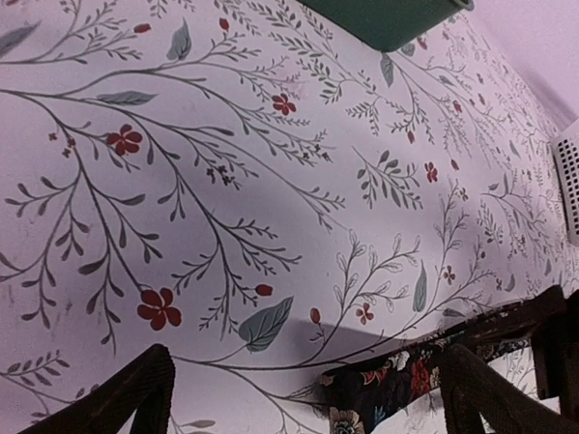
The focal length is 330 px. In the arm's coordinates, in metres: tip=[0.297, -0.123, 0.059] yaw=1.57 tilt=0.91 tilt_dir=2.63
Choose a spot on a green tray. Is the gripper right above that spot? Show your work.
Green tray: at (385, 9)
Going straight down, the gripper lands at: (244, 346)
Offset right in the picture ≈ 0.071 m
Offset up in the picture ≈ 0.211 m
Picture right, in the arm's axes = (cos(yaw), sin(yaw)) = (cos(1.57), sin(1.57)) = (0.001, 1.000)
Picture up, in the arm's axes = (-sin(yaw), cos(yaw)) = (-1.000, 0.001)
Move = offset right · picture right + offset up · picture up = 0.071 · (0.001, 1.000) + 0.211 · (-1.000, 0.001) = (-0.211, 0.071) m
New position = tip + move = (0.297, -0.123) + (-0.211, 0.071) = (0.086, -0.052) m
Distance to move = √((-0.211)² + 0.071²) = 0.223 m
Lined up (within 0.02 m)? 0.223 ≥ 0.02, so no
